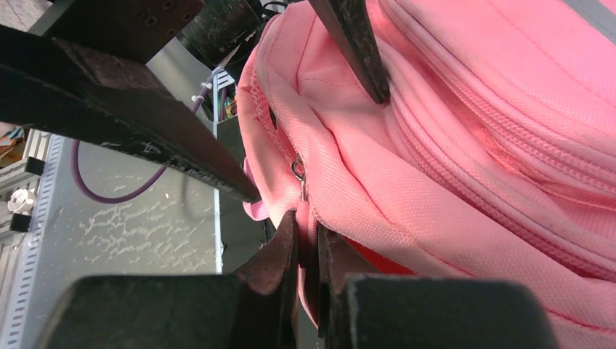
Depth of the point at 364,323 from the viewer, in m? About 0.031 meters
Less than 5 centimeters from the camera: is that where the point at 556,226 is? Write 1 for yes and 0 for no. 0
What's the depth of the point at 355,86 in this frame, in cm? About 15.4 centimeters
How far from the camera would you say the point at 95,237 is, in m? About 0.445 meters
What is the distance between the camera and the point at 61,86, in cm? About 8.3 centimeters
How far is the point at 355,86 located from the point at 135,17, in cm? About 9.6 centimeters
